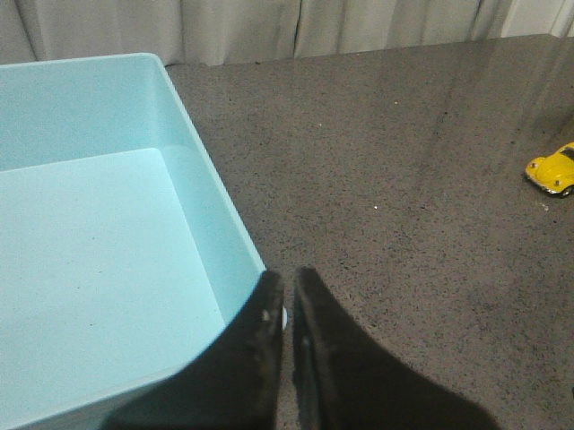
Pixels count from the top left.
The yellow beetle at pixel (551, 172) remains still. In the picture, must the blue box at pixel (130, 262) travel down or up to get to it?
up
Imagine someone sliding the blue box at pixel (130, 262) over to the yellow beetle at pixel (551, 172). Right or left, in the image?
right
Does moving the gripper forward 19 centimeters result in the fingertips passing the yellow beetle at pixel (551, 172)? Reply YES or NO.
NO
